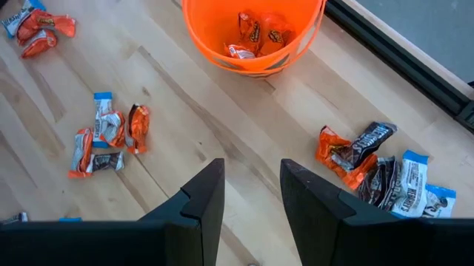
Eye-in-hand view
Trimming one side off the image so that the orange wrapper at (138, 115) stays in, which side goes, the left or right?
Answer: right
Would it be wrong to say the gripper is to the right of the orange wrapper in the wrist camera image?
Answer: no
